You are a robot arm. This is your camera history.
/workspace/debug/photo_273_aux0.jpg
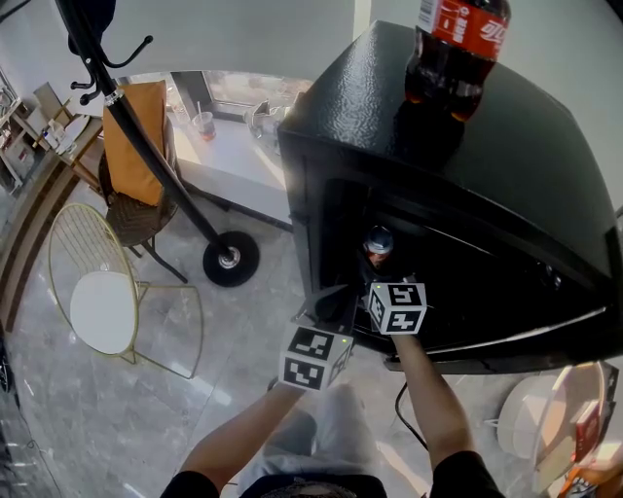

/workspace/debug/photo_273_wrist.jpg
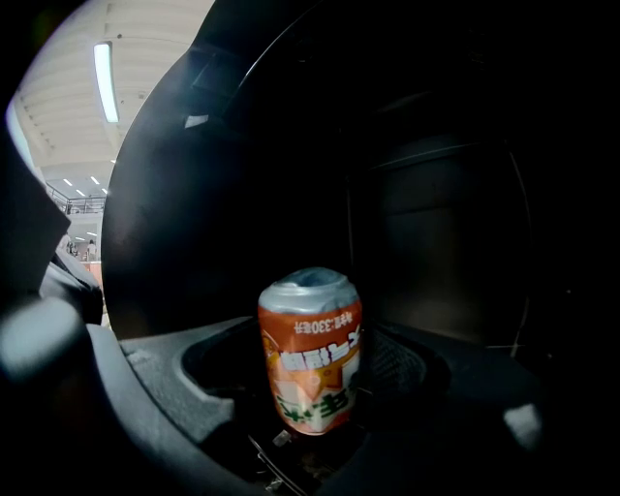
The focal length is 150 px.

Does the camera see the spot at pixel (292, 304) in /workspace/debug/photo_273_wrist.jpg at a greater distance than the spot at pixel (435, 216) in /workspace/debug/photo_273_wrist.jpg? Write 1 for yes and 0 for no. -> 0
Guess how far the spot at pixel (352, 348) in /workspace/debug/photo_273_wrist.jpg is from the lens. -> 6.8 cm
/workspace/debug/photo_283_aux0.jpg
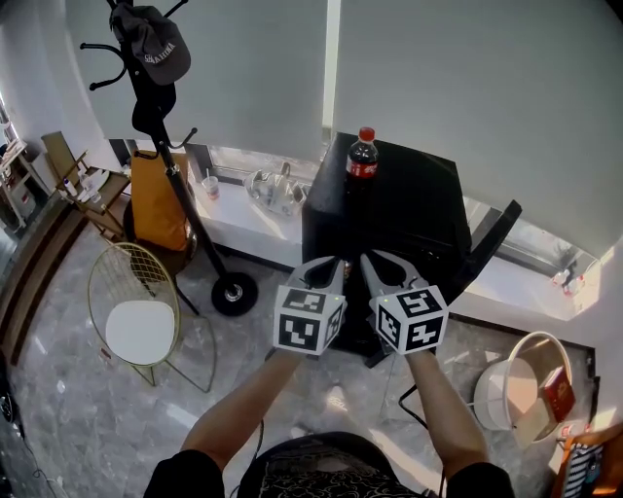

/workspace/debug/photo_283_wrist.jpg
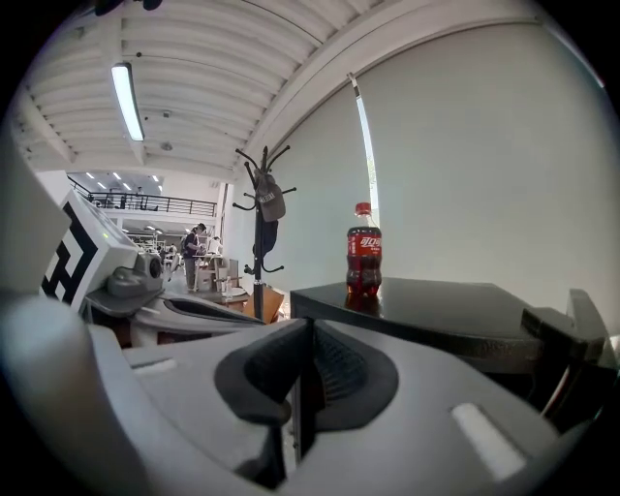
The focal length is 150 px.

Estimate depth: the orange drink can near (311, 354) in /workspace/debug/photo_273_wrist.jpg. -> 6.1 cm
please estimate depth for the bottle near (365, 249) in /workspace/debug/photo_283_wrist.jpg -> 22.5 cm
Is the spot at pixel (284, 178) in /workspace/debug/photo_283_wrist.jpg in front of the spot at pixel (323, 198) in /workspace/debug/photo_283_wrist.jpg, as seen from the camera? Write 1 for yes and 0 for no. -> 0
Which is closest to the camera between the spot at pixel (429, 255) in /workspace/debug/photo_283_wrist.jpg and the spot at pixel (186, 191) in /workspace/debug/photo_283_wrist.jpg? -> The spot at pixel (429, 255) in /workspace/debug/photo_283_wrist.jpg
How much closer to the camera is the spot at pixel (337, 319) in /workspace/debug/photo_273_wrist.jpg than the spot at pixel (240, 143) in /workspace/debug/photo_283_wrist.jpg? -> 197.6 cm
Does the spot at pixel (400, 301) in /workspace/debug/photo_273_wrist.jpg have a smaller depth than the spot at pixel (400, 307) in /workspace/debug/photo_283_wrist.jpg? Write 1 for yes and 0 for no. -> 0
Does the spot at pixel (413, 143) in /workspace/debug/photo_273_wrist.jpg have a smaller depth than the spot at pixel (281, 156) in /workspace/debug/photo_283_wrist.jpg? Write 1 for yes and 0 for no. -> 1
